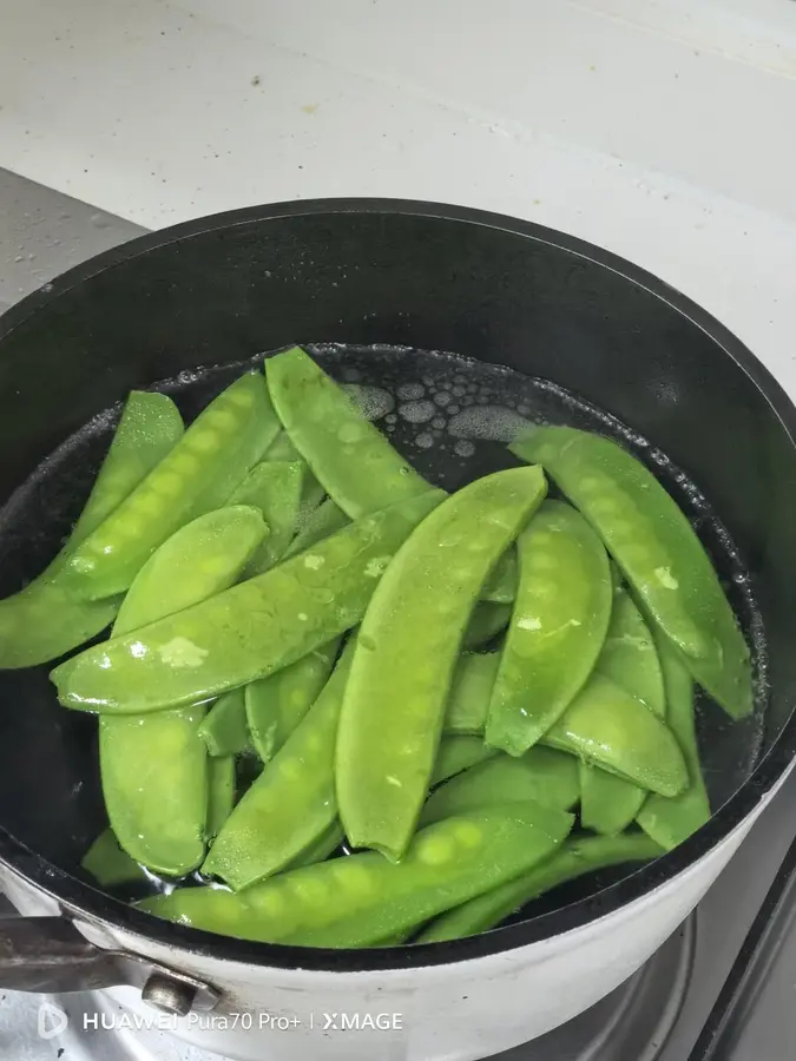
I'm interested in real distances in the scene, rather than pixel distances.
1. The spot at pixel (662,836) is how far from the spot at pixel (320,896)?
Straight line: 72 mm.
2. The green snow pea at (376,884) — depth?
The camera is 307 mm from the green snow pea at (376,884).
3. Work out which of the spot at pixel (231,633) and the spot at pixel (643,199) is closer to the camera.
The spot at pixel (231,633) is closer.
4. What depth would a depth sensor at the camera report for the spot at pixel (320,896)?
That's 305 mm.
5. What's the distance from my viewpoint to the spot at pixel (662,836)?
It's 321 mm away.
